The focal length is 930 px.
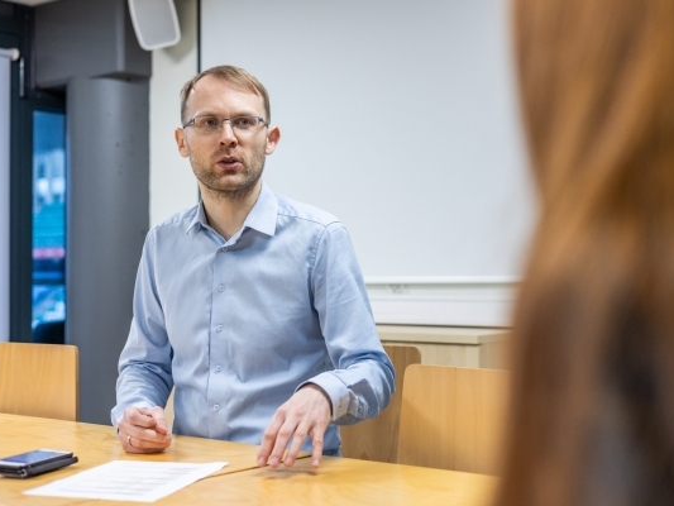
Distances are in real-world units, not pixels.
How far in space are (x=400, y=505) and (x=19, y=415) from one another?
1601 millimetres

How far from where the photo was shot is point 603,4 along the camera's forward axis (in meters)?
0.41

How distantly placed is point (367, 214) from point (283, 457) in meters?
2.58

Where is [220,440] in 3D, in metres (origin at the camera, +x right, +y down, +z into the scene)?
(-0.28, 0.45, 2.23)

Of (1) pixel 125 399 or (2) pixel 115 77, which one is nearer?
(1) pixel 125 399

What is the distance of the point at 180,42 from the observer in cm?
514

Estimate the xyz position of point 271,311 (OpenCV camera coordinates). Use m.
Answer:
(-0.17, 0.15, 2.38)

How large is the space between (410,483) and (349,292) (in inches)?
27.5

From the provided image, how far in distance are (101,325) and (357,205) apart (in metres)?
1.69

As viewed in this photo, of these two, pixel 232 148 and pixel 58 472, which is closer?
pixel 58 472

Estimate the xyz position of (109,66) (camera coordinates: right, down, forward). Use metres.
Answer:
(-1.23, -1.01, 5.05)

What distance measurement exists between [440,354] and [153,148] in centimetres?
237

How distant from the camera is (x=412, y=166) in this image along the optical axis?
422 centimetres

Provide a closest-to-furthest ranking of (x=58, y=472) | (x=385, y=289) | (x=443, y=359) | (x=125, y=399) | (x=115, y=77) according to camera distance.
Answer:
1. (x=58, y=472)
2. (x=125, y=399)
3. (x=443, y=359)
4. (x=385, y=289)
5. (x=115, y=77)

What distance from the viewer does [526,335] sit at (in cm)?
40

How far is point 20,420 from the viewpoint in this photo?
8.61ft

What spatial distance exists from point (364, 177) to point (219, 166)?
77.9 inches

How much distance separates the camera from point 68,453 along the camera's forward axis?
195 cm

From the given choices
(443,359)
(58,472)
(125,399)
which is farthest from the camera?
(443,359)

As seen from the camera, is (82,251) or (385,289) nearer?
(385,289)

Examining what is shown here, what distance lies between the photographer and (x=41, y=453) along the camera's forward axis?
6.37 feet

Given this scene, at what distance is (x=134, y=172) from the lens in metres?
5.21

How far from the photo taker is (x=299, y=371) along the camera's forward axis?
2370 millimetres
